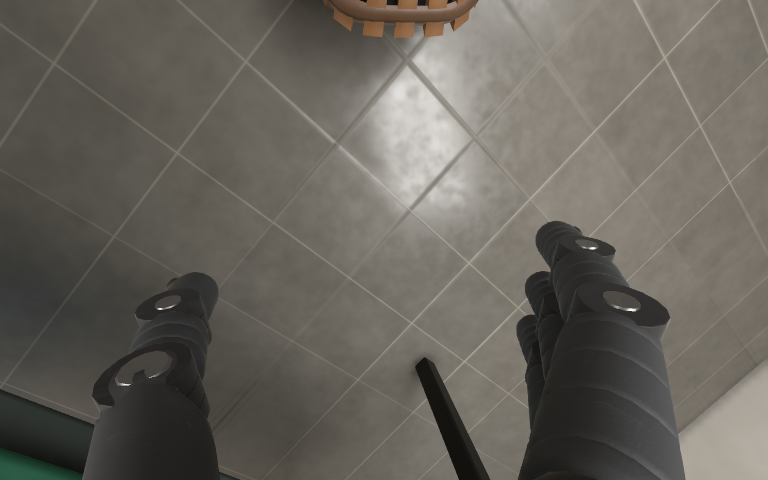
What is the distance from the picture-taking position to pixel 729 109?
1079 mm

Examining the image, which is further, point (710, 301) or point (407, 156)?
point (710, 301)

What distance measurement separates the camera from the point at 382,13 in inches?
22.14

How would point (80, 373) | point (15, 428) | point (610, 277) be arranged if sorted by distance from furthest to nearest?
1. point (80, 373)
2. point (15, 428)
3. point (610, 277)

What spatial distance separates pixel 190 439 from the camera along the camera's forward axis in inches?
2.57

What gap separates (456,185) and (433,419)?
98.1cm

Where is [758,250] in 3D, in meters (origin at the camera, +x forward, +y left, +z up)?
(1.324, -1.621, -0.045)

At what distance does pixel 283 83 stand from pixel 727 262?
6.176ft

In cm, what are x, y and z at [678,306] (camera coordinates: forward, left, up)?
(134.3, -129.3, -29.2)

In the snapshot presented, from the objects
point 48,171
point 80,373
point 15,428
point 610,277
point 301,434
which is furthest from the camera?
point 301,434

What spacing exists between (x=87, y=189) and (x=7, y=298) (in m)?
0.40

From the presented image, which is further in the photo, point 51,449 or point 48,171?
point 48,171

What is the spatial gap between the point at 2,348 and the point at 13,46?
826 millimetres

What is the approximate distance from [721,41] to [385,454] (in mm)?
1928

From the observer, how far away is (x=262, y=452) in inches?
46.49

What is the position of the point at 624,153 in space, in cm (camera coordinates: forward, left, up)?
(105.8, -83.2, 29.9)

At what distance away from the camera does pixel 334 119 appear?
0.86 metres

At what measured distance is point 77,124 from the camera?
75.8cm

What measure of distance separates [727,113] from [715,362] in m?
1.22

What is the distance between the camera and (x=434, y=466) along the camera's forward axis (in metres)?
1.38

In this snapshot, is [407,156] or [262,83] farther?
[407,156]

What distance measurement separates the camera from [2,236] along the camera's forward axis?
0.80 metres

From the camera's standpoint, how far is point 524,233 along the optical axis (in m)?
1.09
